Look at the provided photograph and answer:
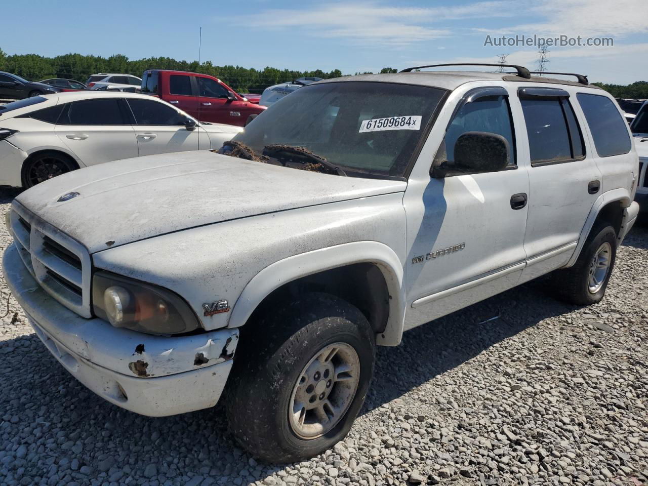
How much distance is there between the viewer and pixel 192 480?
245 cm

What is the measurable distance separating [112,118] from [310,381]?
634 cm

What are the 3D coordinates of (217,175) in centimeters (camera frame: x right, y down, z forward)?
(-57, -36, 286)

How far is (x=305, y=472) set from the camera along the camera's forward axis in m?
2.55

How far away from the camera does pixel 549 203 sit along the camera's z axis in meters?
3.70

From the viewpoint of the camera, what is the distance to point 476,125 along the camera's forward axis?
3309mm

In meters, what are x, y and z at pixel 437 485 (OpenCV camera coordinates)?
(0.55, 1.17, 2.56)

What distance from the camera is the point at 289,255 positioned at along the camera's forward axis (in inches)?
88.4

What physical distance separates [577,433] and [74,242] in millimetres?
2832

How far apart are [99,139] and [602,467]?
6.93m

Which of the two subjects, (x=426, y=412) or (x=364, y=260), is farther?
(x=426, y=412)

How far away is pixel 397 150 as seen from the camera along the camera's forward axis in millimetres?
2932

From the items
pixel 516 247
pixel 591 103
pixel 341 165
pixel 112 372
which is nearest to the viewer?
pixel 112 372

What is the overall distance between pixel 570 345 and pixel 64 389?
139 inches

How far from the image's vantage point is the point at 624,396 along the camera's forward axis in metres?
3.46

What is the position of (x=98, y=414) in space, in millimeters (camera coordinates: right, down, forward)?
(-1199, 913, 2836)

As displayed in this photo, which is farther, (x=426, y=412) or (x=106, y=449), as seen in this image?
(x=426, y=412)

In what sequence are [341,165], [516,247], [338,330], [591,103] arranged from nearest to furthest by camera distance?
[338,330]
[341,165]
[516,247]
[591,103]

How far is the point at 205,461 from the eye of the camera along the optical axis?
256 cm

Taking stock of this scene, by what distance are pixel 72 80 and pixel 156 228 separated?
28.5m

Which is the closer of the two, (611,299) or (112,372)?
(112,372)

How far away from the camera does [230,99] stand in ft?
41.0

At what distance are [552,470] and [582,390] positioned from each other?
938mm
